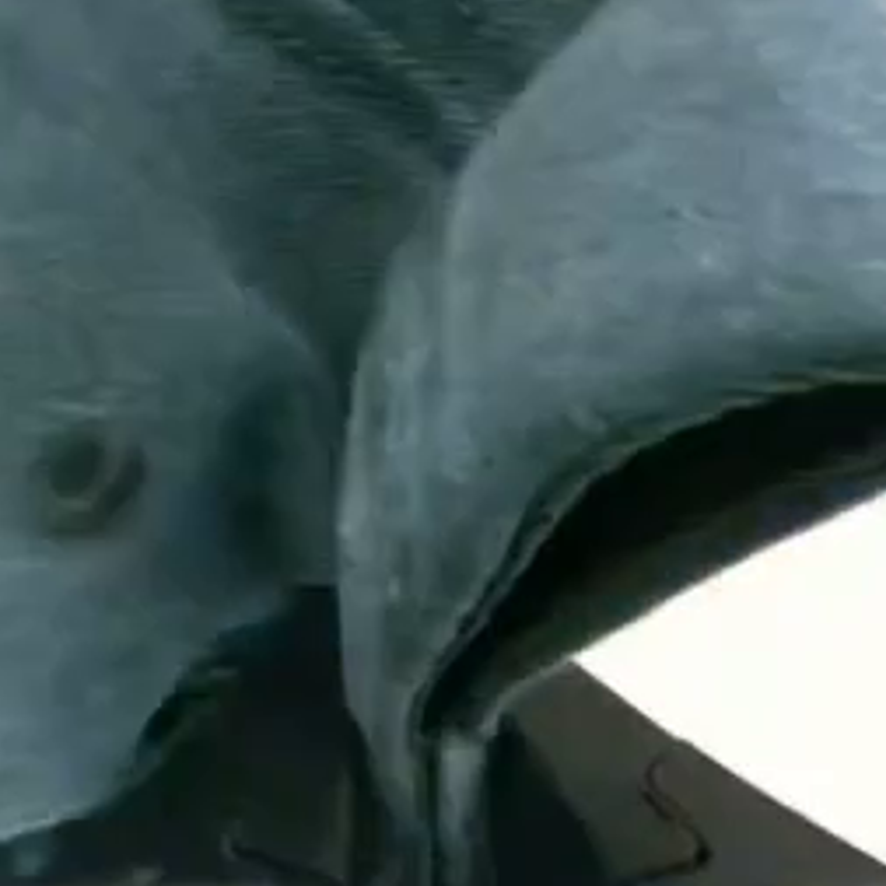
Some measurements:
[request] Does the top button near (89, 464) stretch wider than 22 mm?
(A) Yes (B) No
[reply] (B) No
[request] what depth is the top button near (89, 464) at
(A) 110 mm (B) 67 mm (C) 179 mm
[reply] (A) 110 mm
